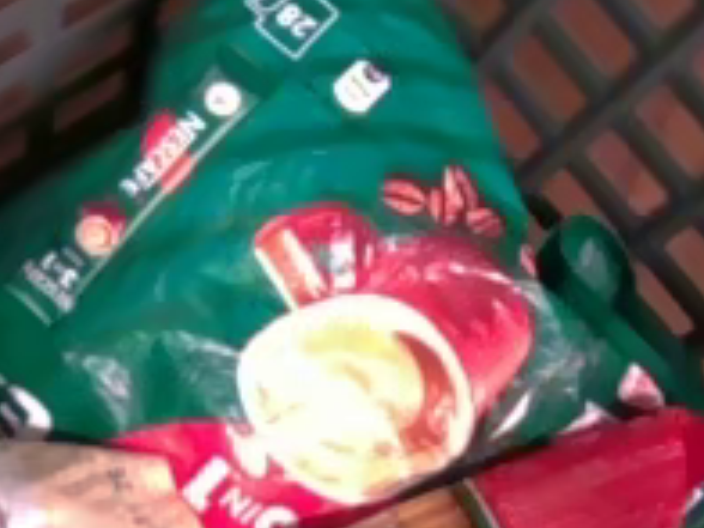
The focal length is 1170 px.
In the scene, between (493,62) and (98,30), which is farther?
(493,62)

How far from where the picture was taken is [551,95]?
0.336 m

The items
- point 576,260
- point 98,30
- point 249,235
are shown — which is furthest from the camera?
point 576,260

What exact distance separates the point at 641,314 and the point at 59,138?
0.561 ft

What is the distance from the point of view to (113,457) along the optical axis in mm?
255

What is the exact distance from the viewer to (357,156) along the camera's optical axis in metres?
0.265

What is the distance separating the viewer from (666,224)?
13.08 inches

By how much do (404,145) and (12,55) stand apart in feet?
0.316

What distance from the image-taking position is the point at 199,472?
0.863 feet

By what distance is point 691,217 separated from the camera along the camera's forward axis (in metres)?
0.325

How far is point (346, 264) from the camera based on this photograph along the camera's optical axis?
263 mm

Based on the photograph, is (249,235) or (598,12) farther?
(598,12)

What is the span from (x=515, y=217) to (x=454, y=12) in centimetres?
9.0

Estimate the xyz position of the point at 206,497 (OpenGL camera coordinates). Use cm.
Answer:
(-3.4, -5.4, -26.5)

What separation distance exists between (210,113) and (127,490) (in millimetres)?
85

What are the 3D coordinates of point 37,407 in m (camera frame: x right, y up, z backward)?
(-0.072, -0.033, -0.259)

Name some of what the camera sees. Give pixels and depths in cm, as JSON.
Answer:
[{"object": "coffee bag", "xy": [274, 224], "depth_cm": 26.0}]

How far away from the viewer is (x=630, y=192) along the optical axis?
335mm
